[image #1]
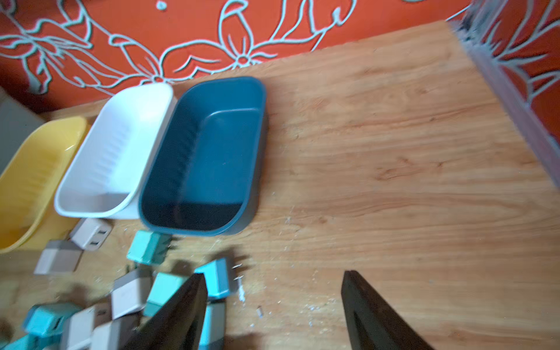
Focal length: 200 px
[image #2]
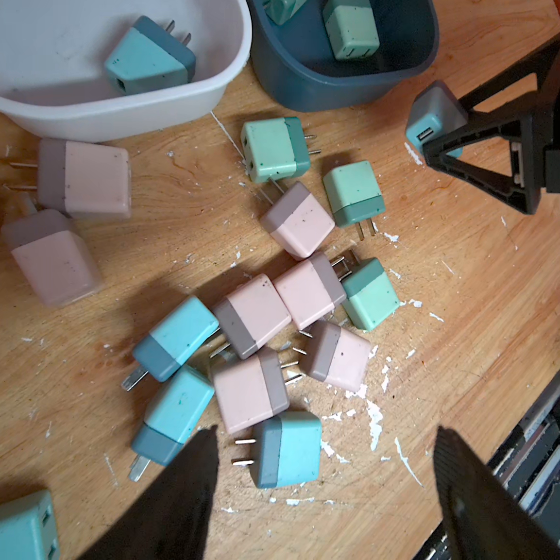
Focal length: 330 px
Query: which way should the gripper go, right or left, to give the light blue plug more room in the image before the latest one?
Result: Right
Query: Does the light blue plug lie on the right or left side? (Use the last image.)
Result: Left
